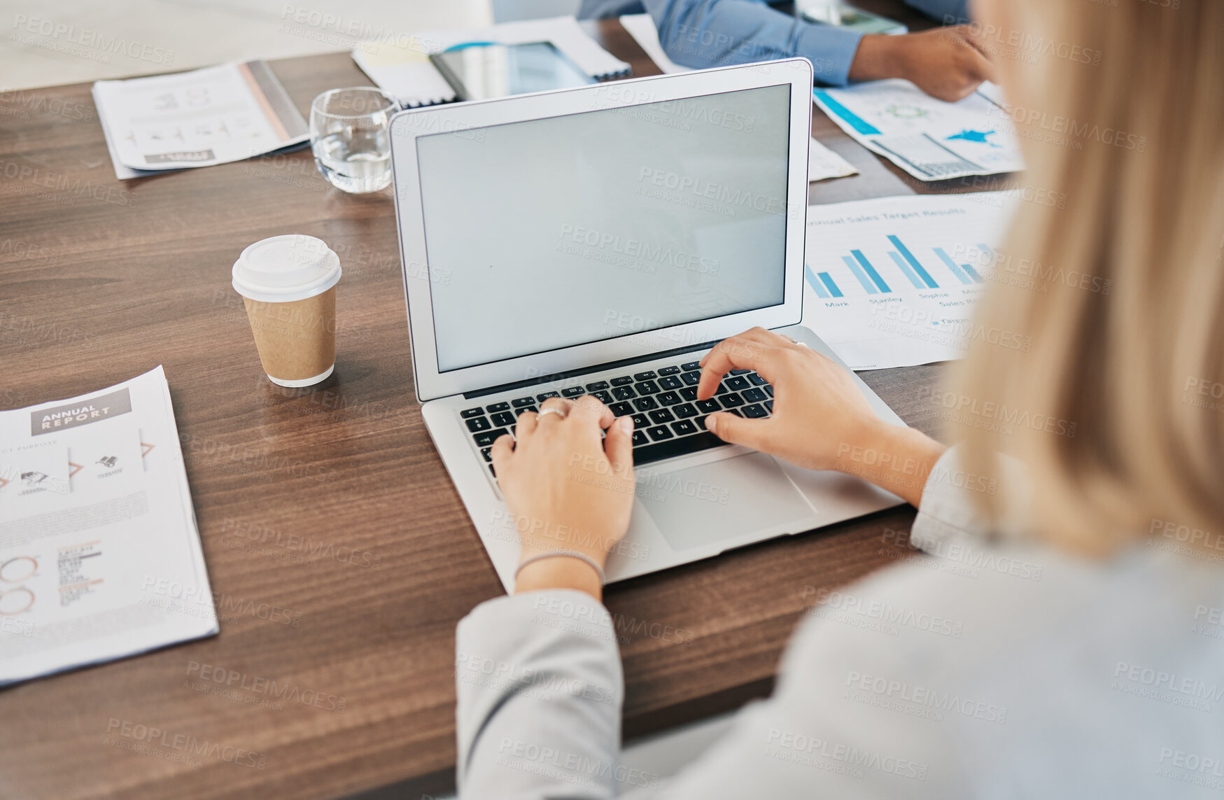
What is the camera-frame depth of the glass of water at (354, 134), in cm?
121.4
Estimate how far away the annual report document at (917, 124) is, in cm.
143.2
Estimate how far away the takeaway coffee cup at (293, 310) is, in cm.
83.1
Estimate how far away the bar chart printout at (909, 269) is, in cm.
111.5
